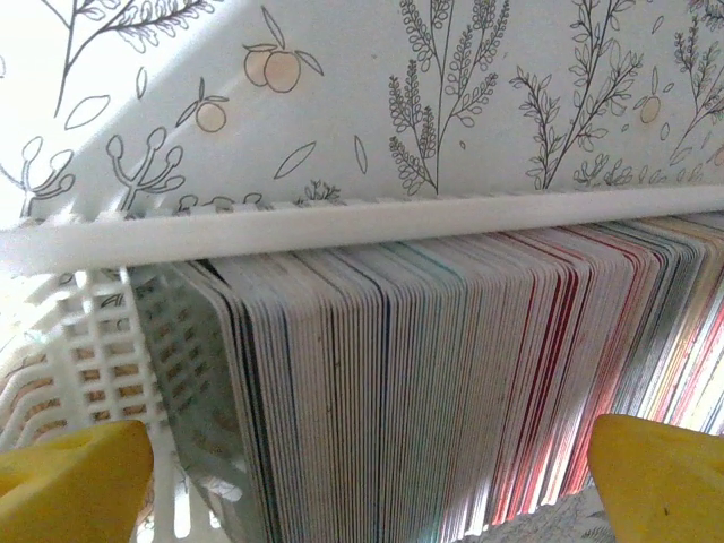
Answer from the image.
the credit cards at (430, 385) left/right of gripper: right
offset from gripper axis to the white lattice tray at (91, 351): left by 69 millimeters, then up by 8 millimeters
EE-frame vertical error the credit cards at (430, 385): up by 13 millimeters
